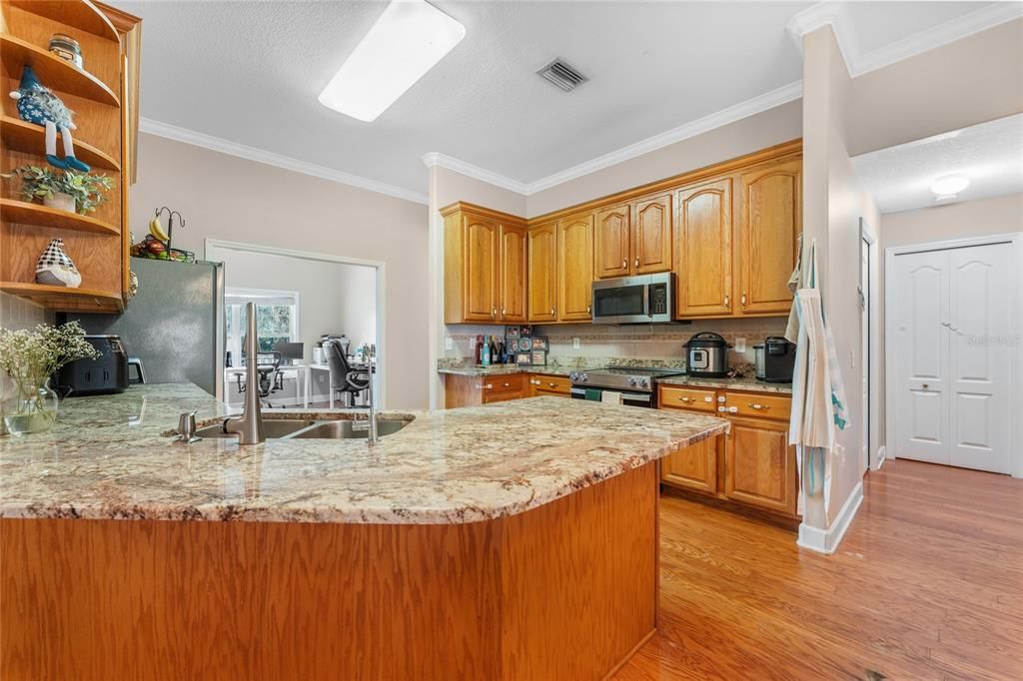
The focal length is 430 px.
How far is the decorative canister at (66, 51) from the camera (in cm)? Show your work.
Edges: (48, 41), (83, 62)
Real size ≈ 14.2 cm
Size in the image = √((83 − 48)² + (62 − 41)²) = 41 px
Distance = focal length × real size / size in the image = 430 × 14.2 / 41 = 148.9 cm
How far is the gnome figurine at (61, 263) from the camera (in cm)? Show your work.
Edges: (58, 238), (58, 286)
Real size ≈ 17.1 cm
Size in the image = 286 − 238 = 48 px
Distance = focal length × real size / size in the image = 430 × 17.1 / 48 = 153.2 cm
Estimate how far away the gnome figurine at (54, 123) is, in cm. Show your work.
Edges: (23, 68), (90, 171)
Real size ≈ 40.3 cm
Size in the image = √((90 − 23)² + (171 − 68)²) = 123 px
Distance = focal length × real size / size in the image = 430 × 40.3 / 123 = 140.9 cm
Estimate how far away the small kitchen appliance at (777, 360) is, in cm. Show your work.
Edges: (774, 336), (774, 383)
Real size ≈ 30.1 cm
Size in the image = 383 − 336 = 47 px
Distance = focal length × real size / size in the image = 430 × 30.1 / 47 = 275.4 cm
